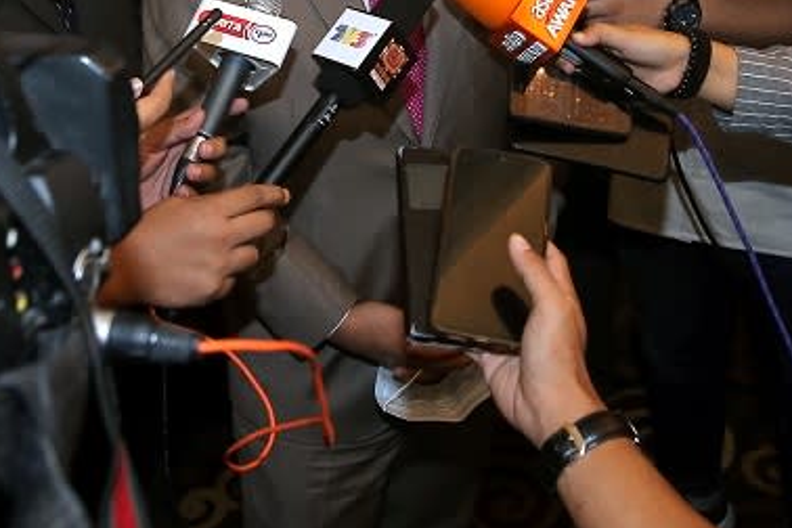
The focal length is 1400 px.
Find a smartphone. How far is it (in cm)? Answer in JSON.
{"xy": [482, 252], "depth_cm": 96.5}
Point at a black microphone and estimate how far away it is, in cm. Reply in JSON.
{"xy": [359, 61], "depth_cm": 102.7}
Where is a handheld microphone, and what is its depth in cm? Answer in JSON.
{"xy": [545, 28], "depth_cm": 105.9}
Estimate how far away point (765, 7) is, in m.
1.383
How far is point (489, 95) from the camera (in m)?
1.291
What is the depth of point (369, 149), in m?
1.223
